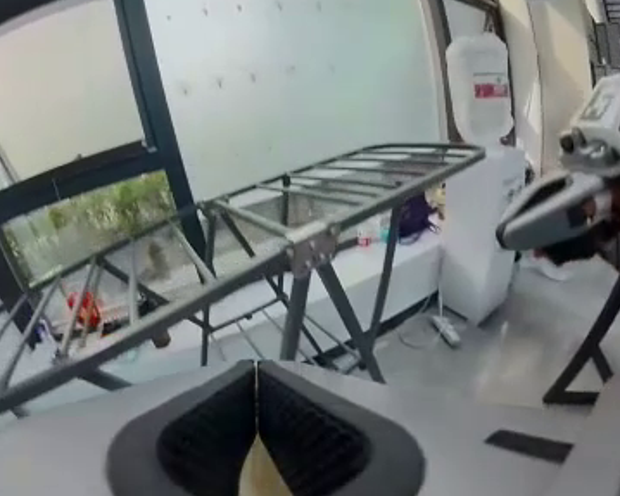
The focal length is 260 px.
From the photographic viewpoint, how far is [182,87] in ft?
2.789

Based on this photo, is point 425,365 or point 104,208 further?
point 425,365

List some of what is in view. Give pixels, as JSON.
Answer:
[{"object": "pale strip", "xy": [261, 488]}]

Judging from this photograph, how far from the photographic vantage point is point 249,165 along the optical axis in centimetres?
109.9

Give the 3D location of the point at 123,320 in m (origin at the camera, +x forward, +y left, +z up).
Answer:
(0.872, 0.745, -0.312)

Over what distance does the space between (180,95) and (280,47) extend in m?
0.505

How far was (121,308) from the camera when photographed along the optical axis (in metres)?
0.995

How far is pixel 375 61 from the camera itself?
1.235 meters

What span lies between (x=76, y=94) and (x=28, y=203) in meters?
0.508

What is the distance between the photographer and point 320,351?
3.672ft

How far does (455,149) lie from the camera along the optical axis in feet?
2.497

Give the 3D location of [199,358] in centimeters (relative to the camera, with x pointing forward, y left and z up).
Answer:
(88.7, 40.3, -42.8)

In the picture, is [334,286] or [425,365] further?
[425,365]

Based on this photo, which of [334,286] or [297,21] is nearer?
[334,286]

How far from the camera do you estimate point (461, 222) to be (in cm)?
120.4

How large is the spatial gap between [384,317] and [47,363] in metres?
1.565

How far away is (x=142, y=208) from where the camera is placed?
3.139ft

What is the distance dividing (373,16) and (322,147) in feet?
2.710
